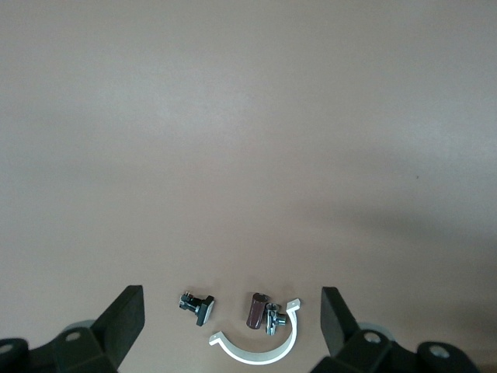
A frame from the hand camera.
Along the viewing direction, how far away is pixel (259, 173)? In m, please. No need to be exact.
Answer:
Around 0.54m.
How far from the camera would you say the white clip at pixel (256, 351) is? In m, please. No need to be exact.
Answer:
Around 0.61m.
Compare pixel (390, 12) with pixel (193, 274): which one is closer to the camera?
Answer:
Pixel (390, 12).
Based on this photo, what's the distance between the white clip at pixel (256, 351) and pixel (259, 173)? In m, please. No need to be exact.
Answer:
Around 0.36m.
